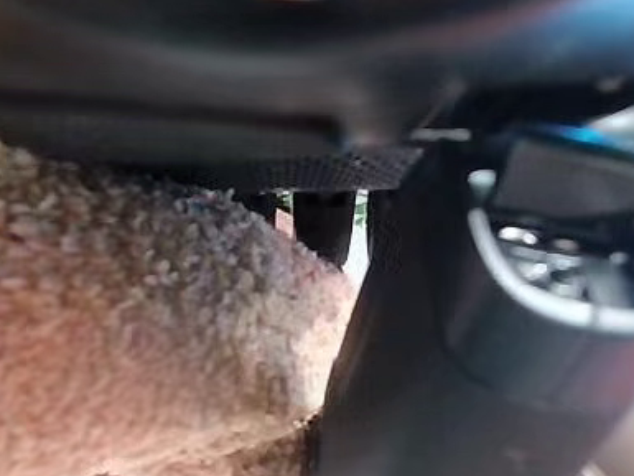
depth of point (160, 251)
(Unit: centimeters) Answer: About 7.1 centimeters.
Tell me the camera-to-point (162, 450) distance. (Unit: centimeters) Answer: Looks like 7.1 centimeters.
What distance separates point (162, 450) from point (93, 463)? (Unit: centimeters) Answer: That's roughly 1.0 centimeters.
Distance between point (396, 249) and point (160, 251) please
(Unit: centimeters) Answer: About 3.3 centimeters, straight-line.
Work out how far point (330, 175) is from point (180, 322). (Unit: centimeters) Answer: Straight line: 3.0 centimeters.
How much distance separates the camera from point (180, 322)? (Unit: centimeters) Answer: 7.2 centimeters.
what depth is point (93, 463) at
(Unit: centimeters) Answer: That's 6.9 centimeters.
